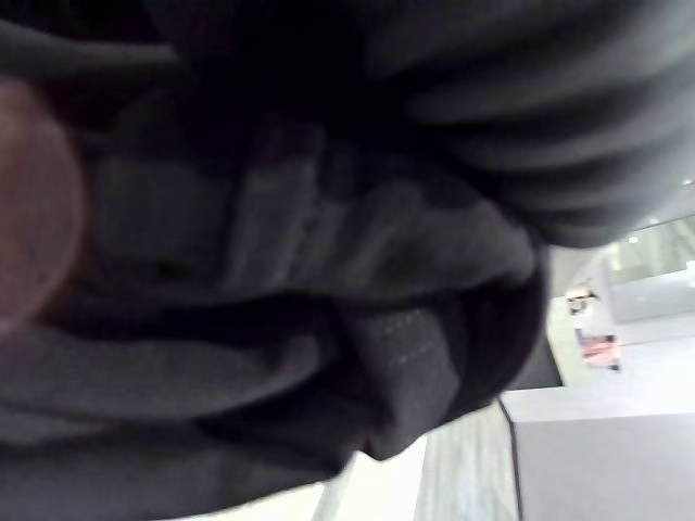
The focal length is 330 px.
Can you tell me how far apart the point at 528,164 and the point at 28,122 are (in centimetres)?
8.6

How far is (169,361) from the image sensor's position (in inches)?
2.54

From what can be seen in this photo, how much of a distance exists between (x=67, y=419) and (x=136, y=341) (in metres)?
0.018

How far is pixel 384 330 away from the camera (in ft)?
0.222

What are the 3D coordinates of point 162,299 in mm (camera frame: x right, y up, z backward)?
(-37, -5, -63)

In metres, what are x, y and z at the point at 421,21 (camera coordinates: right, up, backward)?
(0.009, 0.033, -0.044)

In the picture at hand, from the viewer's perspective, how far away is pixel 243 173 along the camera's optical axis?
0.057 metres

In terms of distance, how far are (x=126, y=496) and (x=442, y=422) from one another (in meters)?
0.070

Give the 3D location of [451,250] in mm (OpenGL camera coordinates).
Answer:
(18, 4, -62)

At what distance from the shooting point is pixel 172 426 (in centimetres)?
6.9

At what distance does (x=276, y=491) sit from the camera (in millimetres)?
76

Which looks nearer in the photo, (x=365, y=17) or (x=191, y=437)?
(x=365, y=17)

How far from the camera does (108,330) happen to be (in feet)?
0.205

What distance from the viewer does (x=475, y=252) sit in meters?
0.062

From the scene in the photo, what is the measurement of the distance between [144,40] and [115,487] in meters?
0.101

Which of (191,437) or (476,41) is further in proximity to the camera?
(191,437)

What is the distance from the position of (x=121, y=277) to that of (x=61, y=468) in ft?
0.125

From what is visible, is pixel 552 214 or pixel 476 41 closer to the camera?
pixel 476 41

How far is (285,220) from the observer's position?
58mm

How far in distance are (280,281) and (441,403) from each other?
50mm

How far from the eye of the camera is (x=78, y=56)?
0.061 m
